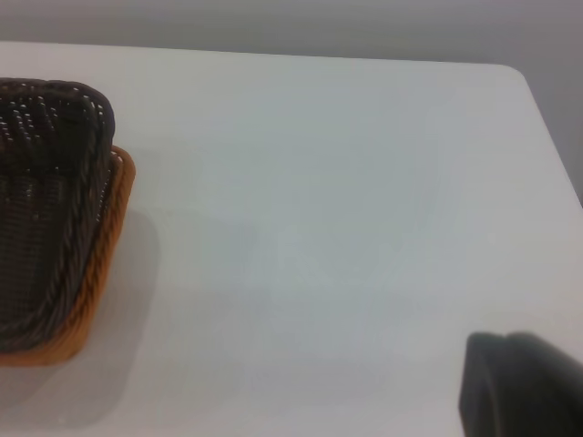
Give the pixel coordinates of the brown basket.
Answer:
(95,281)

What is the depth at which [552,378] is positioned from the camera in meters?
0.102

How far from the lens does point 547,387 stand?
0.326ft

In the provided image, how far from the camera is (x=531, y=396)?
0.096 meters

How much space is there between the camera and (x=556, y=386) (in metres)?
0.100

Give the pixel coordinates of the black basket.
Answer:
[41, 210]

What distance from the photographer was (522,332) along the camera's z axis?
404mm

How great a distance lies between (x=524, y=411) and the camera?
0.301 ft

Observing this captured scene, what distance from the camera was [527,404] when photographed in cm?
9.4

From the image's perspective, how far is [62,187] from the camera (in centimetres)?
44.7
